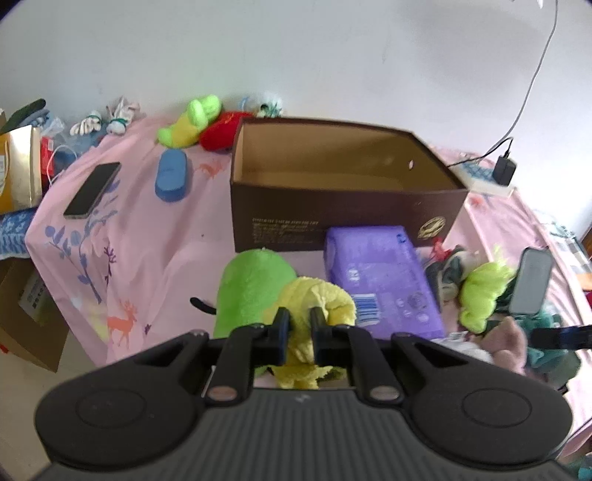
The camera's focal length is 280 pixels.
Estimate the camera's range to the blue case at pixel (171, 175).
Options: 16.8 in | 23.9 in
16.8 in
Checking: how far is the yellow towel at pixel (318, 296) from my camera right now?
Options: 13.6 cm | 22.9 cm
13.6 cm
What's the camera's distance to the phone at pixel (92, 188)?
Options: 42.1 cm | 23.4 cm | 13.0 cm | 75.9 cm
42.1 cm
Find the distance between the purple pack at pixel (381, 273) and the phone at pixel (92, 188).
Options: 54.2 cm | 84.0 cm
54.2 cm
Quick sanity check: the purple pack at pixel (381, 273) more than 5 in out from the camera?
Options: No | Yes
Yes
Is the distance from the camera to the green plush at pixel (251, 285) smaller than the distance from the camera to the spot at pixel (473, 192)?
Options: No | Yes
Yes
